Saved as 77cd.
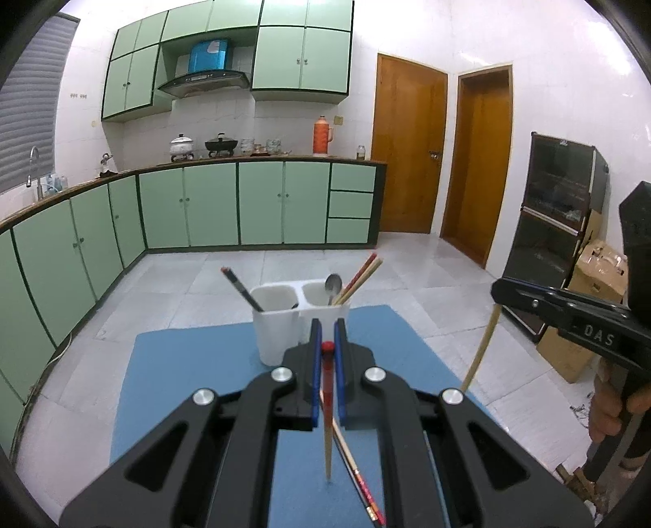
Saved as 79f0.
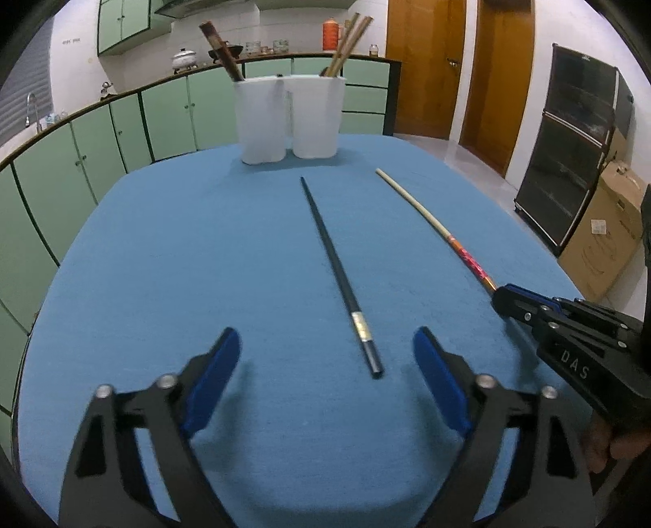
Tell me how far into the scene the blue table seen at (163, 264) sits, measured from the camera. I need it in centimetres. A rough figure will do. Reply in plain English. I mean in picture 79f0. The camera is 18 centimetres from the blue table seen at (163, 264).
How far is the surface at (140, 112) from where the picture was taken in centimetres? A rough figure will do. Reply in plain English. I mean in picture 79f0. Roughly 137 centimetres from the viewpoint.
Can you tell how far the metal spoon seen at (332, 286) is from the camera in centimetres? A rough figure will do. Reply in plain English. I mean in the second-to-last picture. Maybe 41 centimetres.
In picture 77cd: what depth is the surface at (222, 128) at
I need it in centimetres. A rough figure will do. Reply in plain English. Roughly 205 centimetres.
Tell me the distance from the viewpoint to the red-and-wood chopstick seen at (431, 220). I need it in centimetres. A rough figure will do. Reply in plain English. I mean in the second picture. Roughly 23 centimetres.
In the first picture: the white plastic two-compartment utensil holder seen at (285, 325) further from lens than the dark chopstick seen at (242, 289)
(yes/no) Yes.
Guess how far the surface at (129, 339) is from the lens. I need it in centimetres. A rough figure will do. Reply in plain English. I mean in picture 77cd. About 98 centimetres.
